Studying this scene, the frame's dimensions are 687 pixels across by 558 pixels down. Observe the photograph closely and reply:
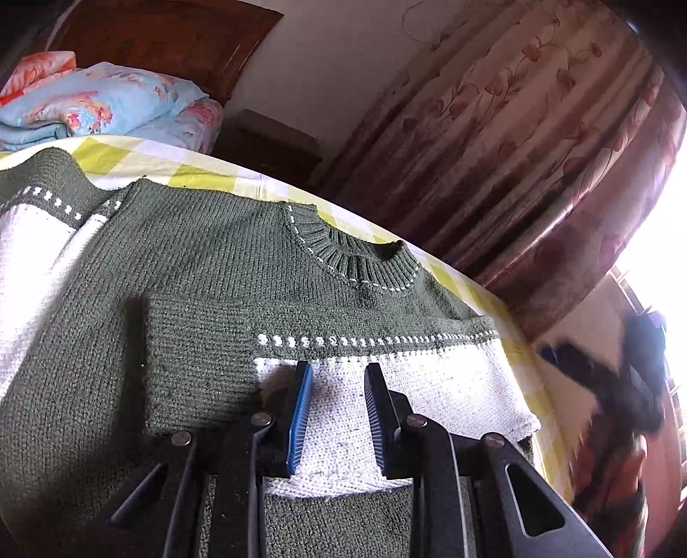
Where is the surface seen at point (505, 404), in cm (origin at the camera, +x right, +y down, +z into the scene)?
(17.6, 11.2, 22.3)

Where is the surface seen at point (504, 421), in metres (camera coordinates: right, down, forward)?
(0.166, 0.123, 0.205)

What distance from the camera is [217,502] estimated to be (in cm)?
4.4

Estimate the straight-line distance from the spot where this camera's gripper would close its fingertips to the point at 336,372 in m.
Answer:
0.017

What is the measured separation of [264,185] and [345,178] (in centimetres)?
117.1

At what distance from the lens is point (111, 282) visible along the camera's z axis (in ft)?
0.337

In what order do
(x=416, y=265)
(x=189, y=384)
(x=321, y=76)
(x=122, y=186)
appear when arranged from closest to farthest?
(x=189, y=384)
(x=122, y=186)
(x=416, y=265)
(x=321, y=76)

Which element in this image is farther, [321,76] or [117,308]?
[321,76]

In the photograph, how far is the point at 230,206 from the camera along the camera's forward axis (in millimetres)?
188

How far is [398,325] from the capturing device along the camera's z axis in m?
0.205

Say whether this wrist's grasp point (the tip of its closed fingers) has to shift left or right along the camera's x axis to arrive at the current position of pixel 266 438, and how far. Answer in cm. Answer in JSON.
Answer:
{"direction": "left", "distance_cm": 2.3}

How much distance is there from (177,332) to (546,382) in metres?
0.719

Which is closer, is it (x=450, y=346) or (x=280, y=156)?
(x=450, y=346)

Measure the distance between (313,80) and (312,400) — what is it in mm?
1594

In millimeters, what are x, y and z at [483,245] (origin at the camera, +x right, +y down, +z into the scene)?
(360, -131, 579)

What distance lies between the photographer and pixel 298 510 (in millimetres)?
92

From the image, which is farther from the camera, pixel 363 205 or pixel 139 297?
pixel 363 205

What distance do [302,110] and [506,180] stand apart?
1212 millimetres

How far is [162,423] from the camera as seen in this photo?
0.261 ft

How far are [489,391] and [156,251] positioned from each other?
30.1 cm

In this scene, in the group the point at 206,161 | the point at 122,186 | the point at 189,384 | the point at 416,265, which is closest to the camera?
the point at 189,384

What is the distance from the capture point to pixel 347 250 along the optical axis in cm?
23.8

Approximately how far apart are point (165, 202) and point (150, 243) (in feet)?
0.146

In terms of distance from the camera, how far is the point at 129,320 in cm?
10.1

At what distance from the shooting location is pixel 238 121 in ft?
3.220

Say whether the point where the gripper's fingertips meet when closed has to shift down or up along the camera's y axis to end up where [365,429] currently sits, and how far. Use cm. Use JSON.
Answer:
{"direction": "down", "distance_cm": 3.6}

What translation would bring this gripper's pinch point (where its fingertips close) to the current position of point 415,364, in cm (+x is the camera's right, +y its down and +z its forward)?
(5.8, 1.5, 5.7)
